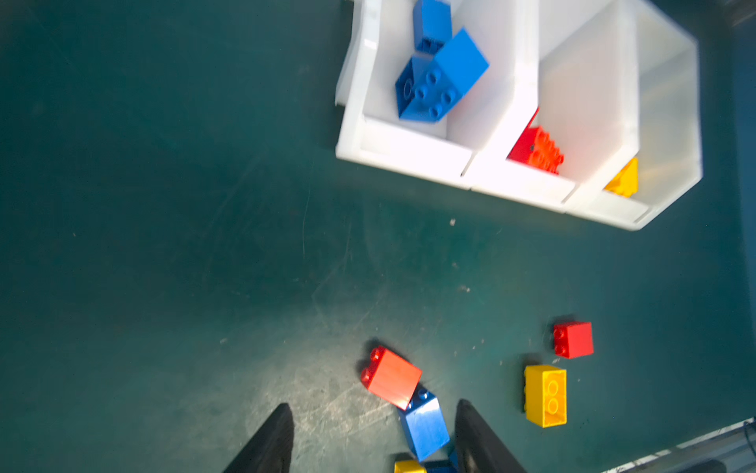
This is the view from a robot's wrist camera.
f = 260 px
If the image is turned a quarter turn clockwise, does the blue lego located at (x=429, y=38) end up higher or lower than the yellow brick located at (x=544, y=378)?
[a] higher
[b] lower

a

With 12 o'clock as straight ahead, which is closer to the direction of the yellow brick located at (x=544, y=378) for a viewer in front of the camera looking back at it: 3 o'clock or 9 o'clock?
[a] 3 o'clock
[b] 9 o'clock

b

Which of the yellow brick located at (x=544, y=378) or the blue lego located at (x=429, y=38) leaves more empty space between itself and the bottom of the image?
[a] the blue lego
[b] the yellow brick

a

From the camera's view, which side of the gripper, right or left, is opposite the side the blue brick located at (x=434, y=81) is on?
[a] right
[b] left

b

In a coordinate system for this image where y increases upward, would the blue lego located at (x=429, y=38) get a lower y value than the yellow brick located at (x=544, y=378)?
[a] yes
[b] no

b

